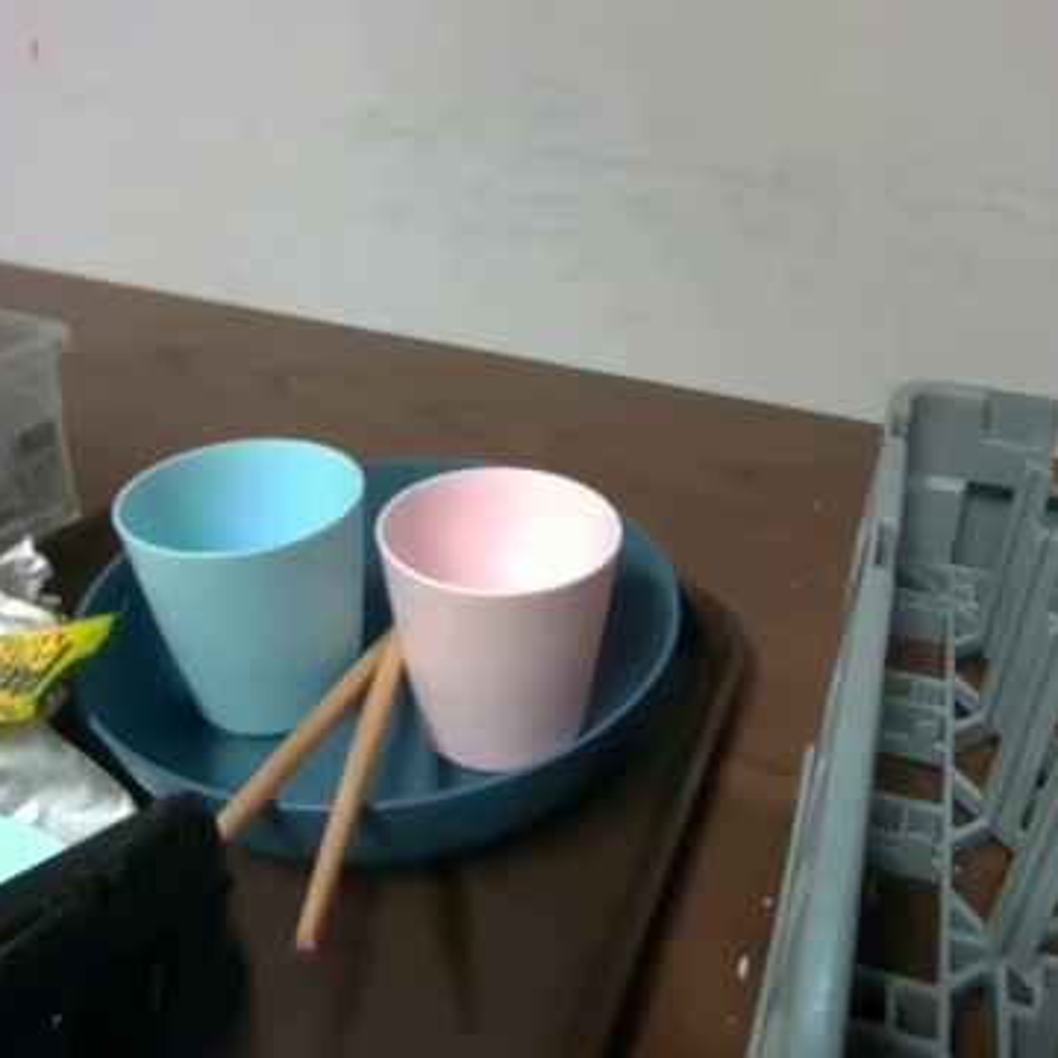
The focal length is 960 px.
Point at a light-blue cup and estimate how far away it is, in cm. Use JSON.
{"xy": [239, 574], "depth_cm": 27.6}
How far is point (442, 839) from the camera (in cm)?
27.8
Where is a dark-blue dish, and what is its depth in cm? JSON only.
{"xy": [627, 636], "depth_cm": 36.1}
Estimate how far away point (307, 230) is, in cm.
66.5
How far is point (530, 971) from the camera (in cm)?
26.3
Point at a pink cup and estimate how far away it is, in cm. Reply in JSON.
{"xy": [495, 612], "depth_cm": 26.7}
